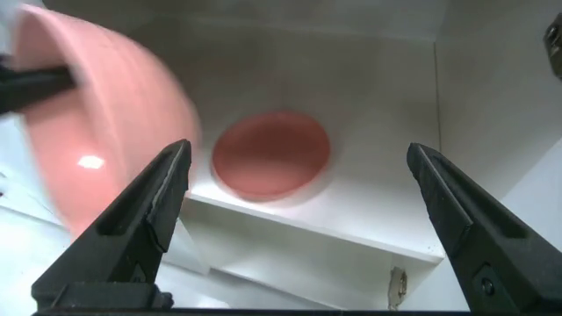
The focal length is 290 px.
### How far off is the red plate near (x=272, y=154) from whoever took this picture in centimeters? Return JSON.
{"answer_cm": 43.3}

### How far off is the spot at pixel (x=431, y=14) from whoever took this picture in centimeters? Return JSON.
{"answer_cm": 59.9}

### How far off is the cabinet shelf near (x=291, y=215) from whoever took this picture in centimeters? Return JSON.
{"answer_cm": 37.7}

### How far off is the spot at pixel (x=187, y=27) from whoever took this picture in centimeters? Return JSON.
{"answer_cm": 79.8}

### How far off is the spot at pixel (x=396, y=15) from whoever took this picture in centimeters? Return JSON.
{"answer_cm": 62.4}

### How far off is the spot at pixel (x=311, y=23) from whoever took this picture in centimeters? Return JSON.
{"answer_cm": 69.9}

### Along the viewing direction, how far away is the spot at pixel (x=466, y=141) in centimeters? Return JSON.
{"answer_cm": 33.6}

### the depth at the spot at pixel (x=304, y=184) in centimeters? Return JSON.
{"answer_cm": 38.8}

